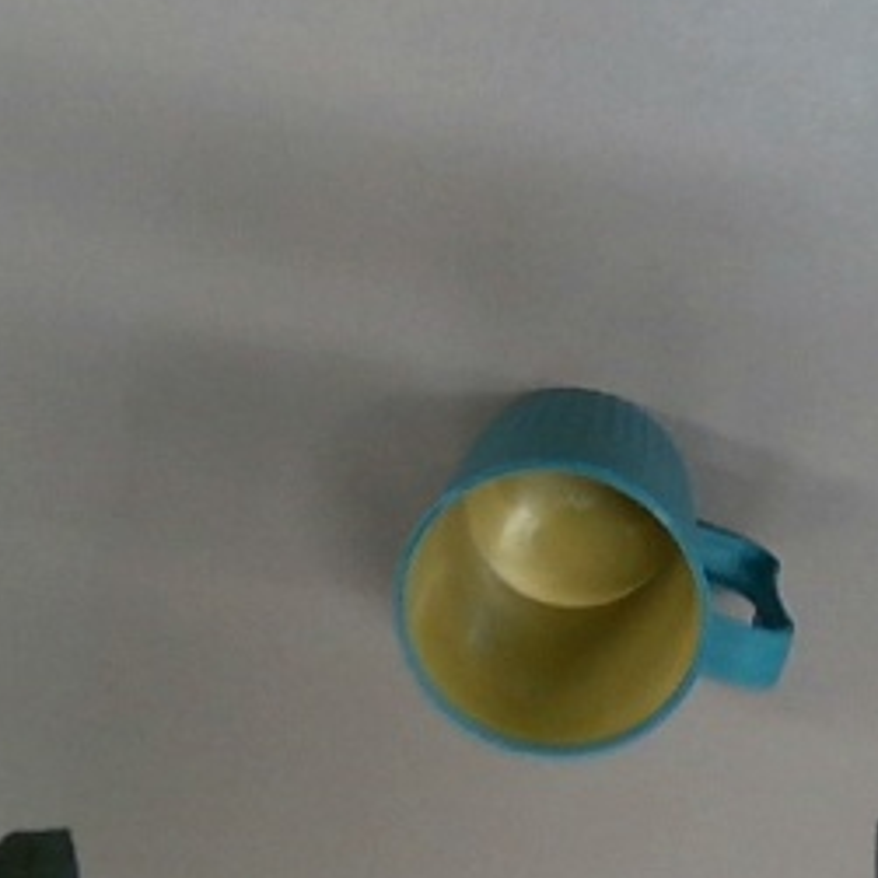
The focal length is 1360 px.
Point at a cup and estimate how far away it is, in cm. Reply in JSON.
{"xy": [564, 613], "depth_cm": 43.4}
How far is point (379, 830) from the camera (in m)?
0.47
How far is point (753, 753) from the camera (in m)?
0.45
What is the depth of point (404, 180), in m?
0.43
